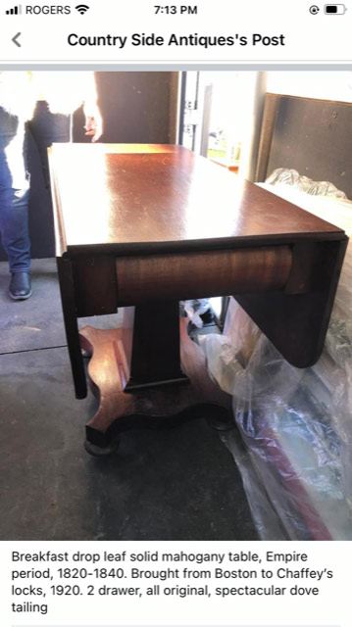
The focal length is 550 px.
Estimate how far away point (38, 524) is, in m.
1.366
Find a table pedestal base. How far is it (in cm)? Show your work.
Pixel: (146, 394)
Edges: (89, 376), (228, 398)
Size in pixels = sqrt((228 - 89)**2 + (398 - 376)**2) = 141 px
Actual size ~ 41.9 cm
Depth = focal length * actual size / size in pixels = 550 * 41.9 / 141 = 163.4 cm
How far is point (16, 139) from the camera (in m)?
2.266
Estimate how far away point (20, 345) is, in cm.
206.4
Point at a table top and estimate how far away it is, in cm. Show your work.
Pixel: (164, 203)
Edges: (52, 188), (340, 229)
Size in pixels = sqrt((340 - 52)**2 + (229 - 188)**2) = 291 px
Actual size ~ 64.6 cm
Depth = focal length * actual size / size in pixels = 550 * 64.6 / 291 = 122.1 cm
